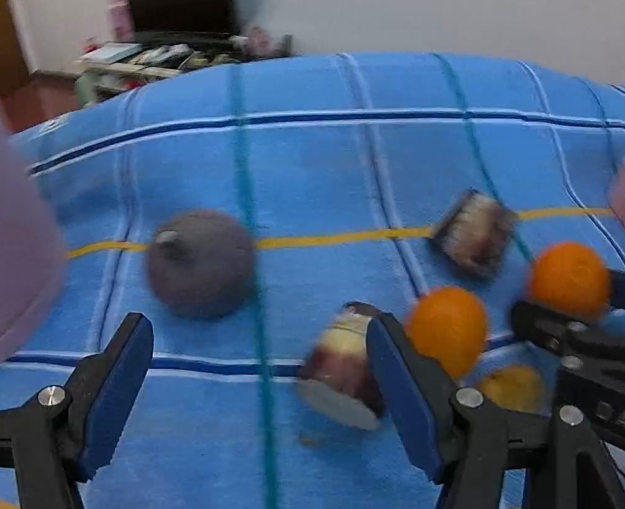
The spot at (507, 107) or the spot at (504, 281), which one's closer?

Pretty sure it's the spot at (504, 281).

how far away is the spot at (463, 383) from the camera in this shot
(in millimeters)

It's about 149 mm away.

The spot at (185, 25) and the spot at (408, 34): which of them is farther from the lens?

The spot at (185, 25) is further.

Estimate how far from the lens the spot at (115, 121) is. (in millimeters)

About 223 mm from the camera.

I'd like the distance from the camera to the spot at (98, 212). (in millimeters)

219 mm.

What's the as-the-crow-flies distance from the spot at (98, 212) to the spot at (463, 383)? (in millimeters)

Straight line: 230 mm.

